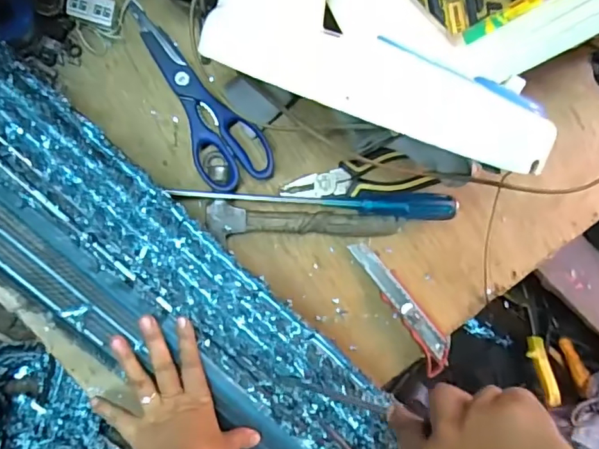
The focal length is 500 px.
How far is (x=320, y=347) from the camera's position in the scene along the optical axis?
1.620ft

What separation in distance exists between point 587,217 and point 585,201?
0.020 meters

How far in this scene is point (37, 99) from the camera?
0.403 meters

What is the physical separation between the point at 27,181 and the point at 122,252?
99 millimetres

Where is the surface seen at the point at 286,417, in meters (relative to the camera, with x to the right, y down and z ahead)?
(-0.014, 0.201, 0.525)

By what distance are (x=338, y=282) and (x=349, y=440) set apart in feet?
0.548

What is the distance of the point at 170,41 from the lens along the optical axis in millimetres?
480

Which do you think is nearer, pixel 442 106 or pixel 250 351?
pixel 442 106

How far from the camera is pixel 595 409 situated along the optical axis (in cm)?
71.4

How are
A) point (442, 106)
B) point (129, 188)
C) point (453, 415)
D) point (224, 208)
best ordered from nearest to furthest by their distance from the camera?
1. point (453, 415)
2. point (442, 106)
3. point (129, 188)
4. point (224, 208)

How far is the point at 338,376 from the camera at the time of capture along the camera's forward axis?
1.662ft

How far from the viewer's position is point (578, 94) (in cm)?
54.6

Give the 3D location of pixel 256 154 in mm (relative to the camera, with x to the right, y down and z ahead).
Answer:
(-43, -70, 510)

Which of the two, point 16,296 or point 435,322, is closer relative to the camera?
point 16,296

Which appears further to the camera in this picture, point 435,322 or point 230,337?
point 435,322

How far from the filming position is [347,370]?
0.507 meters

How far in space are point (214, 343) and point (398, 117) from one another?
0.945ft

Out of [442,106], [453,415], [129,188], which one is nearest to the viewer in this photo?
[453,415]

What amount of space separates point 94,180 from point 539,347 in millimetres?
681

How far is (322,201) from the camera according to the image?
50.5 centimetres

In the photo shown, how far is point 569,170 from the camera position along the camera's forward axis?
1.874ft

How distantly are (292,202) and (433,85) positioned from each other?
21.2 cm

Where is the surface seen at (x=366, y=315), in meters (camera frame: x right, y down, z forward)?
(0.073, 0.099, 0.547)
